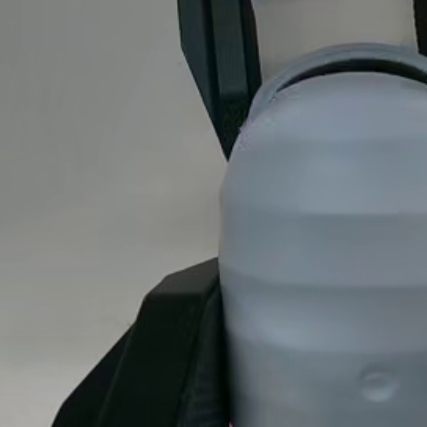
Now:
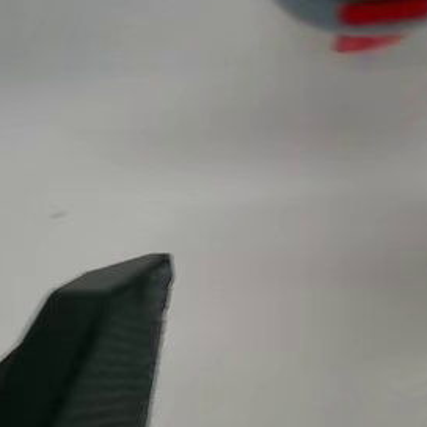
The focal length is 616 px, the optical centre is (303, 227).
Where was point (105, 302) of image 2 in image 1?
on the gripper
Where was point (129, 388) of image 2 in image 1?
on the gripper
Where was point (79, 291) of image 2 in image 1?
on the gripper
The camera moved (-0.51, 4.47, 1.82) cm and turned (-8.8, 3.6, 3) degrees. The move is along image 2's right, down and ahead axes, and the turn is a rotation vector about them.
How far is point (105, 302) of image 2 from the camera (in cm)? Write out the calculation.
In image 1: it moves with the camera, so can't triangulate
Estimated depth ≈ 7.3 cm
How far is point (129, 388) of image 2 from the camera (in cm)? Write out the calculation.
In image 1: it moves with the camera, so can't triangulate
Estimated depth ≈ 7.8 cm
